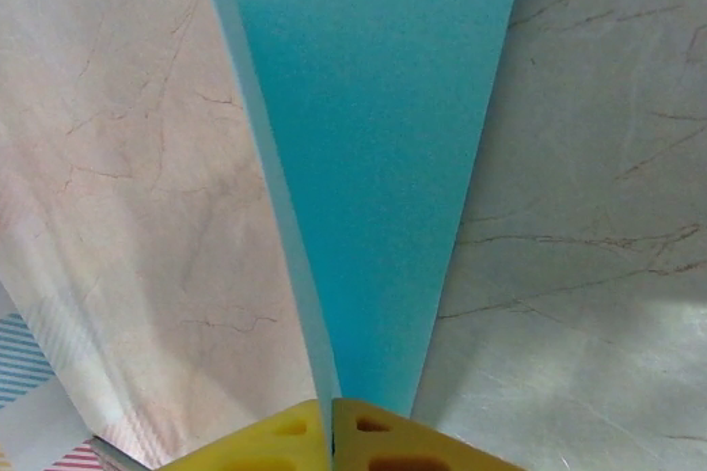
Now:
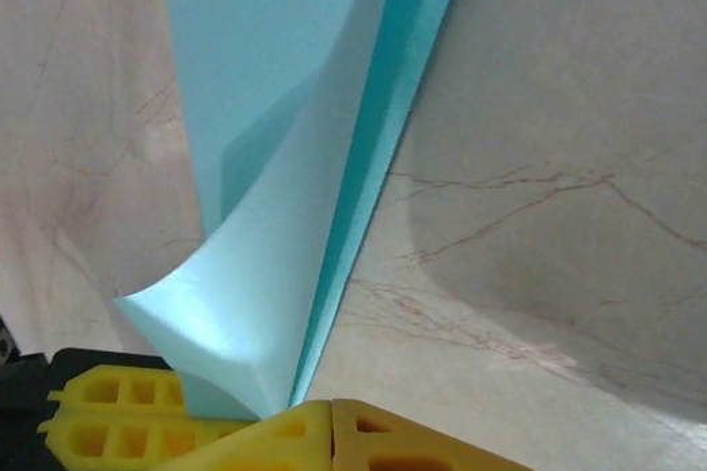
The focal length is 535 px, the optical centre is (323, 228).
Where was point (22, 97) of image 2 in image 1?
[171, 4]
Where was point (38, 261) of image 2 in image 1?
[174, 236]
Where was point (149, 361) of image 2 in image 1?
moved
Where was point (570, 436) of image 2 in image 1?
out of view
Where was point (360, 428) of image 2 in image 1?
on the gripper
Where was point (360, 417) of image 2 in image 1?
on the gripper
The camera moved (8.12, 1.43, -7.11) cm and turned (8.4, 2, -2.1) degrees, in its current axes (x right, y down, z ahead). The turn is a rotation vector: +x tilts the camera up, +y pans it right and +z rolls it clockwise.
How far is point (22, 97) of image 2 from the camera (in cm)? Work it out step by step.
Same point in image 1: (171, 4)
Lens distortion: small
Corrected for the turn = (171, 4) rotated by (-8.4, -2, 2.1) degrees = (165, 84)
Disparity in x = 165 - 22 = 143 px
Pixels from centre = 165 - 323 = -158 px
Depth = (focal length × move right - pixels from centre × move ahead) / disparity = (535 × 8.12 - (-158) × (-7.11)) / 143 = (4344.2 - 1123.38) / 143 = 3220.82 / 143 = 22.5 cm
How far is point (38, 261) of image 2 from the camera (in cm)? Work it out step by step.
Same point in image 1: (174, 236)
Lens distortion: small
Corrected for the turn = (174, 236) rotated by (-8.4, -2, 2.1) degrees = (150, 310)
Disparity in x = 150 - 38 = 112 px
Pixels from centre = 150 - 323 = -173 px
Depth = (focal length × move right - pixels from centre × move ahead) / disparity = (535 × 8.12 - (-173) × (-7.11)) / 112 = (4344.2 - 1230.03) / 112 = 3114.17 / 112 = 27.8 cm
